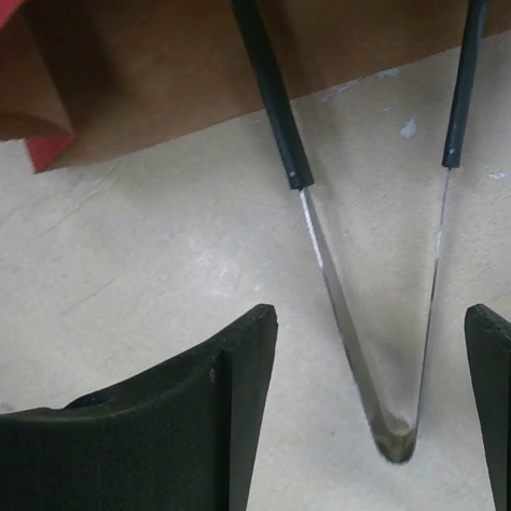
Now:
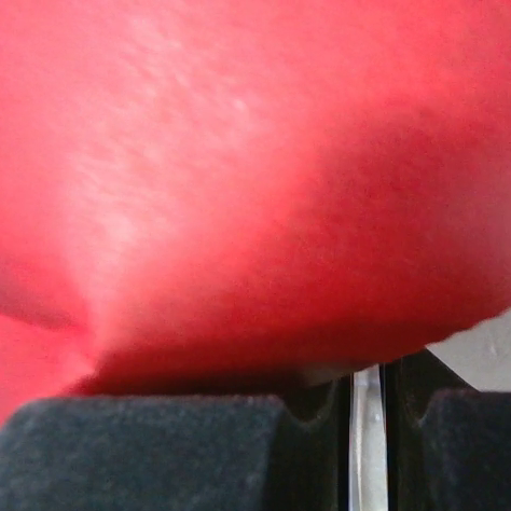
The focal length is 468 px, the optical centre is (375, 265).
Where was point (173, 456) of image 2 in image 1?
on the gripper
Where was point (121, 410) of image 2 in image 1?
on the gripper
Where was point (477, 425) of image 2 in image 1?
on the gripper
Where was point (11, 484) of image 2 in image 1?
on the gripper
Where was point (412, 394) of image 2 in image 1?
on the gripper
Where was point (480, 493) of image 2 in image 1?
on the gripper
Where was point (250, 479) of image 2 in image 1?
on the gripper
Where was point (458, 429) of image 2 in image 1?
on the gripper
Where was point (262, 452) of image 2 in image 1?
on the gripper
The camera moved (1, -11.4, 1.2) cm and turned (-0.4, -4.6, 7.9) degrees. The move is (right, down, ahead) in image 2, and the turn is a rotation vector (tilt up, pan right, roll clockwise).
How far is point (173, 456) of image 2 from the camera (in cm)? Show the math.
Match in image 1: it moves with the camera, so can't triangulate
Depth by eye ≈ 3.2 cm
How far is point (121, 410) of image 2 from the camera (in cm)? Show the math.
Match in image 1: it moves with the camera, so can't triangulate
Depth by eye ≈ 3.4 cm
